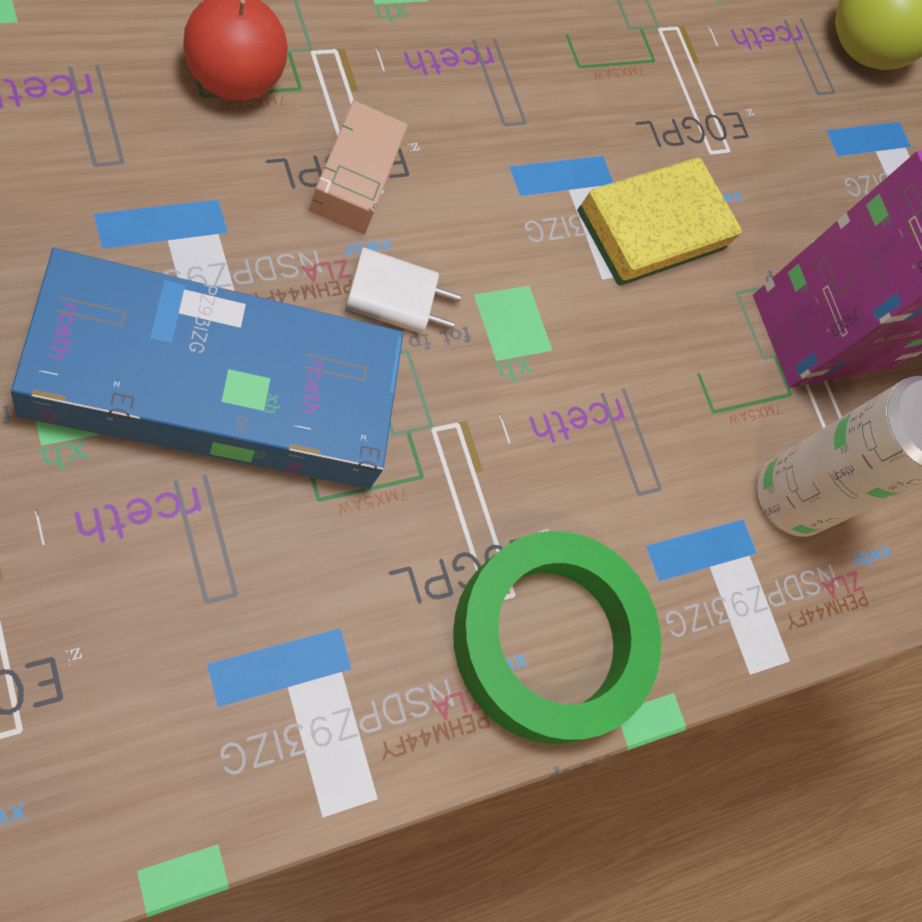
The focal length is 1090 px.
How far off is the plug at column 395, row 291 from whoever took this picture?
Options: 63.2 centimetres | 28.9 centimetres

63.2 centimetres

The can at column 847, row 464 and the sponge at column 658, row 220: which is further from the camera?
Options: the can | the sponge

the sponge

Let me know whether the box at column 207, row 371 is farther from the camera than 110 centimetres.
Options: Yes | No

No

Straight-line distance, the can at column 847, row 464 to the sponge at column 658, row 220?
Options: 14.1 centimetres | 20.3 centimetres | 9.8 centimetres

20.3 centimetres

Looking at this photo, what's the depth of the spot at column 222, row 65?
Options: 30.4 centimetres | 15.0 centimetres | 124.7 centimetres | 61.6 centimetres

61.6 centimetres

